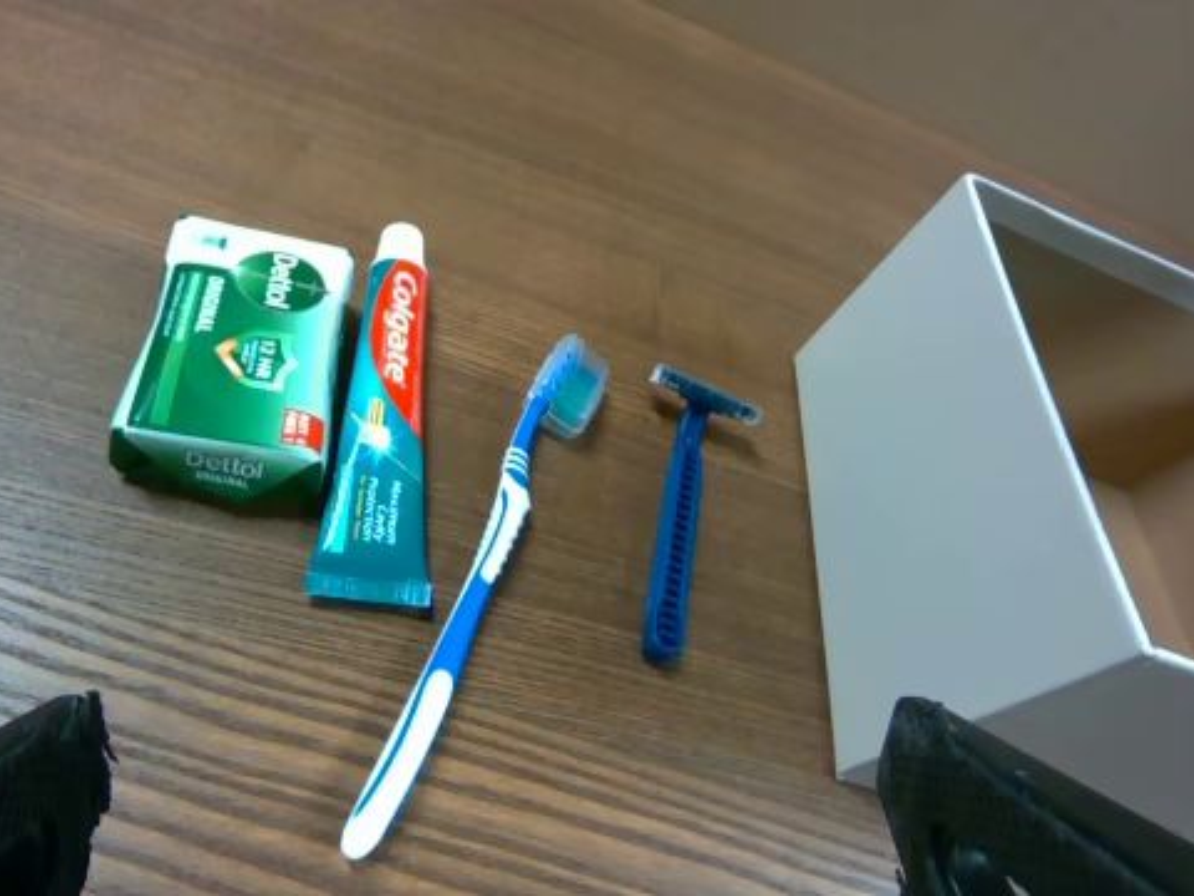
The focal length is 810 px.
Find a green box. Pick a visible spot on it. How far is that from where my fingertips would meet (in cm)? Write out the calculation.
Where the fingertips would meet: pixel (495, 736), depth ≈ 9.5 cm
Green box: pixel (225, 411), depth ≈ 21.5 cm
Ahead = object depth − fingertip depth = 21.5 − 9.5 = 12.0 cm
Right of the fingertips ≈ -7.3 cm
Down from the fingertips ≈ -4.4 cm
Distance = √(ahead² + right² + down²) = √(12.0² + (-7.3)² + (-4.4)²) = 14.7 cm
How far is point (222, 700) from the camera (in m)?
0.198
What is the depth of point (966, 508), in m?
0.224
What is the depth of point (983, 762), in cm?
7.6
